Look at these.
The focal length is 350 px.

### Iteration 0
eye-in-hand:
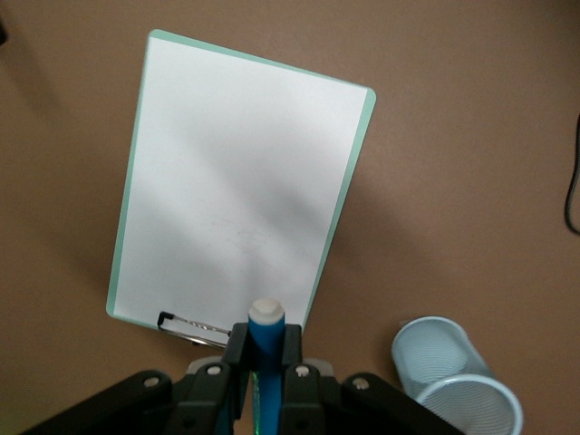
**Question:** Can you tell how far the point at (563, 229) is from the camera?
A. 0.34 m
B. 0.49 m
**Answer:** A


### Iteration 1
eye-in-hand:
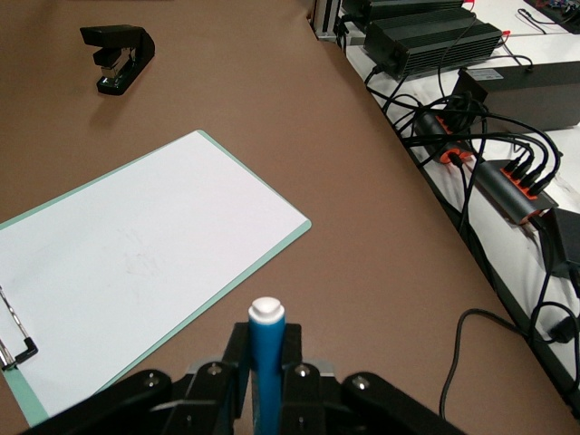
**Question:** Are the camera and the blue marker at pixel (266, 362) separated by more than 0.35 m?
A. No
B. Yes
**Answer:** A

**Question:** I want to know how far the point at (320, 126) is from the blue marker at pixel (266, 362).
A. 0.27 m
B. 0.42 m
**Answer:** B

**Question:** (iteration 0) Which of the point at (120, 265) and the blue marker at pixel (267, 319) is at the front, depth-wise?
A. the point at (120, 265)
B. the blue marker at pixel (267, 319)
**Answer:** B


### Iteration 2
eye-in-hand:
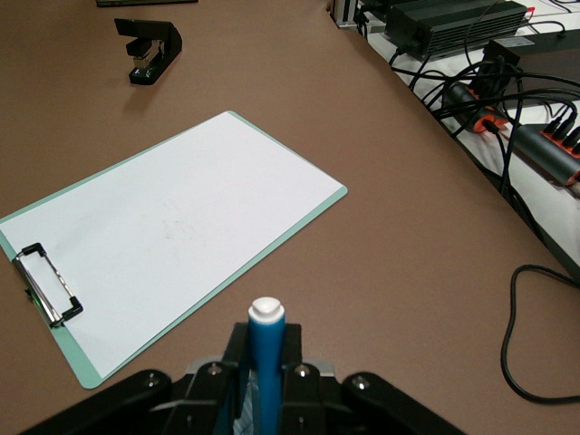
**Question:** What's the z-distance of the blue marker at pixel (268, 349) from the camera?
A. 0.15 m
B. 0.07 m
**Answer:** A

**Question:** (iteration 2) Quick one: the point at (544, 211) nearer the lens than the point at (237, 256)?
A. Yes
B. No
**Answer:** B

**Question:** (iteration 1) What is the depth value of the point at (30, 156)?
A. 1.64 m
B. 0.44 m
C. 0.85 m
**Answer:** B


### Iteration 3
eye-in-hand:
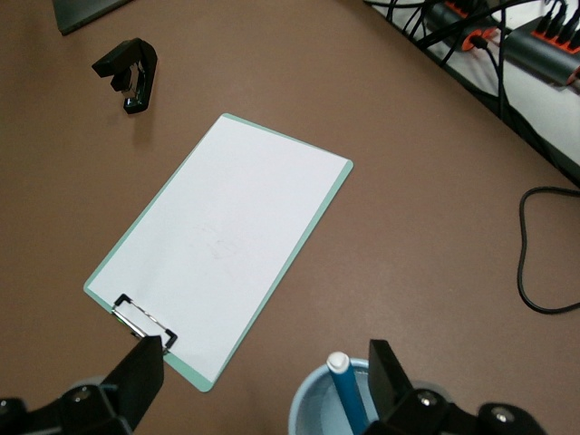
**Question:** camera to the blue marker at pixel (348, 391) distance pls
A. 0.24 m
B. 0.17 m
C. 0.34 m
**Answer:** A

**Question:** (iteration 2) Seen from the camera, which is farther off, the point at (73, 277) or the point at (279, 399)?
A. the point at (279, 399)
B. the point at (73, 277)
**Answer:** B

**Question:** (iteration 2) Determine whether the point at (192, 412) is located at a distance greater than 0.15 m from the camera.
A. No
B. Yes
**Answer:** A

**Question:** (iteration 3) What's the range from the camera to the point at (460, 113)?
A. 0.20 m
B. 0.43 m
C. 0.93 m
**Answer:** B

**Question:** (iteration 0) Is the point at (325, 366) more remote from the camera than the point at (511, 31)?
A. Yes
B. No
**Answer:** B

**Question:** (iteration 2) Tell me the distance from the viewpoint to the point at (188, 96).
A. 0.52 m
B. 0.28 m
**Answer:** A

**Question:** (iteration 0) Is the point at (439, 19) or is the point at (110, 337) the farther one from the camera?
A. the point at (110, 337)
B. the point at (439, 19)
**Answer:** A

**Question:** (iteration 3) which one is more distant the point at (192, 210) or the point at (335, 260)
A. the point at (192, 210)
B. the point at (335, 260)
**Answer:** A

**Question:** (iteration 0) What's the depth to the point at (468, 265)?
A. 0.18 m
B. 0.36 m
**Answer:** B

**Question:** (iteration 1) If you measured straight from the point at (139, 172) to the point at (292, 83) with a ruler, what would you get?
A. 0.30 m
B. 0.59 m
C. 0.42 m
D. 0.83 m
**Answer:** A

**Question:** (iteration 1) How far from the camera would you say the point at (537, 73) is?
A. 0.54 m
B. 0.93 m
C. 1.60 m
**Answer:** A

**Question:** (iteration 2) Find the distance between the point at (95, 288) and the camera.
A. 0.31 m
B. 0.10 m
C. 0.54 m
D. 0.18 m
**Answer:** A

